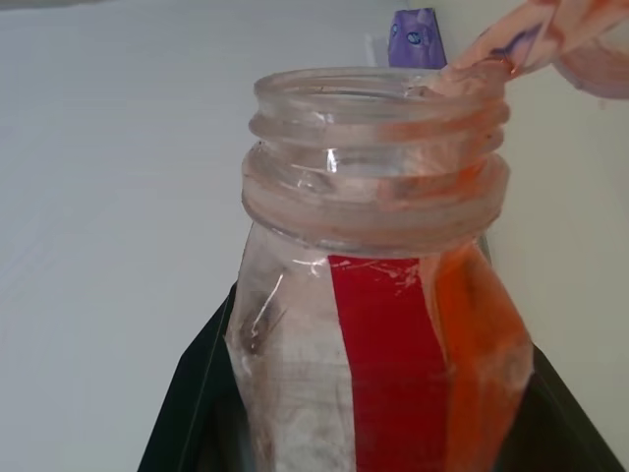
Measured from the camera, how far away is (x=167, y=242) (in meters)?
0.565

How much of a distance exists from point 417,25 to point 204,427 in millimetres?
652

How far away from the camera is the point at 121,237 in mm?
574

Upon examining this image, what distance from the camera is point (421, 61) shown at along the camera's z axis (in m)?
0.554

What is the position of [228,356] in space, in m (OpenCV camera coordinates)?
(-0.016, 0.021, 0.070)

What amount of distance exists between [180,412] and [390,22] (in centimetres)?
77.6

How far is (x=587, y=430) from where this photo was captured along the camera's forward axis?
0.064m

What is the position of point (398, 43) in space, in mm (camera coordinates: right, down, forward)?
(123, -291, 574)

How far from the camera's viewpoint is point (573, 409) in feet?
0.221

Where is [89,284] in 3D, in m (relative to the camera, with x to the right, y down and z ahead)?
(-0.323, 0.065, 0.551)

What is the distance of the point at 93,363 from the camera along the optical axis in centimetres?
50.9

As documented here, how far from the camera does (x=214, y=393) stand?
0.063 metres

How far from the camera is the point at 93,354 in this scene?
51.4 cm

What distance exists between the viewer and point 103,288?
0.548 metres
